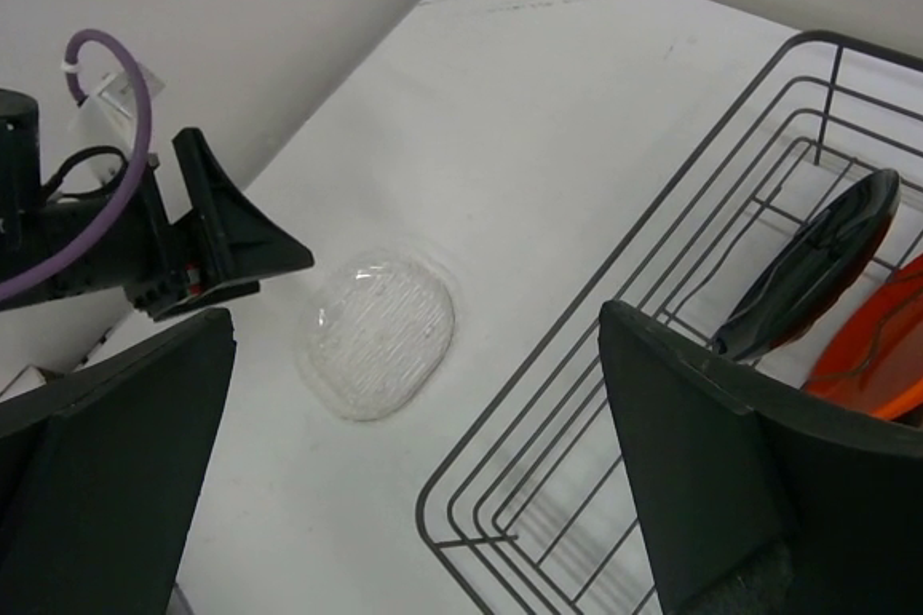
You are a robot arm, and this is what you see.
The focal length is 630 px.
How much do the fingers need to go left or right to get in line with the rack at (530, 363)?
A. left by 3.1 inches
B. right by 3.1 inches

B

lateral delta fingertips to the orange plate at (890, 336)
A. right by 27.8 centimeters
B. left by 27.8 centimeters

A

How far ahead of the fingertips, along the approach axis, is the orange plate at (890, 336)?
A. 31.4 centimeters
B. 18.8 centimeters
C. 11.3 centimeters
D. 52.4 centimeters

C

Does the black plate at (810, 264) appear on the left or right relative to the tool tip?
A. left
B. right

B

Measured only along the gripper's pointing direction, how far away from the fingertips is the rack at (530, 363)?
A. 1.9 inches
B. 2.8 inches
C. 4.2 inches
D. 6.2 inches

D

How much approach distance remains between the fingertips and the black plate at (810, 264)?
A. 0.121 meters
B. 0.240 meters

A

